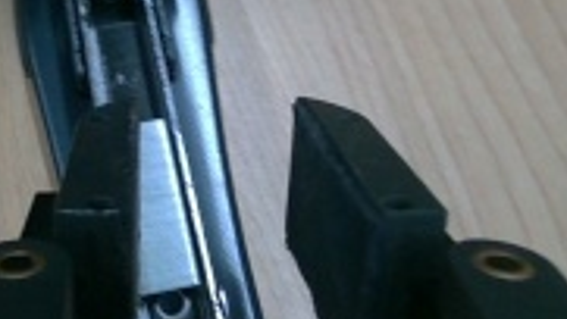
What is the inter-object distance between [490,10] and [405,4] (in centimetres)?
2.4

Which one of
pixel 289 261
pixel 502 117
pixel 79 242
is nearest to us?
pixel 79 242

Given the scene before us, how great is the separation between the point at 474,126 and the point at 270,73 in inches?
2.22

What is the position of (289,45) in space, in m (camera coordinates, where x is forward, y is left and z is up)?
(0.197, -0.001, 0.033)

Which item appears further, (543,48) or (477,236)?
(543,48)

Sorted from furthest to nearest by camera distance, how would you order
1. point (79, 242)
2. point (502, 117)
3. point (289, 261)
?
1. point (502, 117)
2. point (289, 261)
3. point (79, 242)

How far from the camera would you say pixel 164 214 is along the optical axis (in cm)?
13.2

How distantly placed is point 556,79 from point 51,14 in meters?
0.139

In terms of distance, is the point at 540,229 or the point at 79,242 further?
the point at 540,229

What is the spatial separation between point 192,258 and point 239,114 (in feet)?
0.214

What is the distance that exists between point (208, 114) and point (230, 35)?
3.5cm

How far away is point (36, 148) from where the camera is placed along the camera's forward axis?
176 mm

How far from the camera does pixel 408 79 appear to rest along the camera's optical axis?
198mm

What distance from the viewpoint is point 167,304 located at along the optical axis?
0.132 meters

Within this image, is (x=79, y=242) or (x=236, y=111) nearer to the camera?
(x=79, y=242)

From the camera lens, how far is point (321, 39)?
19.9 cm

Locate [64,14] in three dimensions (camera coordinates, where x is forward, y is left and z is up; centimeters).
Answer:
(16.1, 5.4, 3.6)

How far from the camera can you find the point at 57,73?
165 mm

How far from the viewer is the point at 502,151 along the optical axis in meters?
0.194

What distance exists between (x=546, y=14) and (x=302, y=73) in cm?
7.5

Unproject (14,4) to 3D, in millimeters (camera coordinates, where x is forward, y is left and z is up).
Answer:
(177, 74, 43)

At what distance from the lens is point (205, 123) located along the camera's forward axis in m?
0.169

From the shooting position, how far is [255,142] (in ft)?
0.609
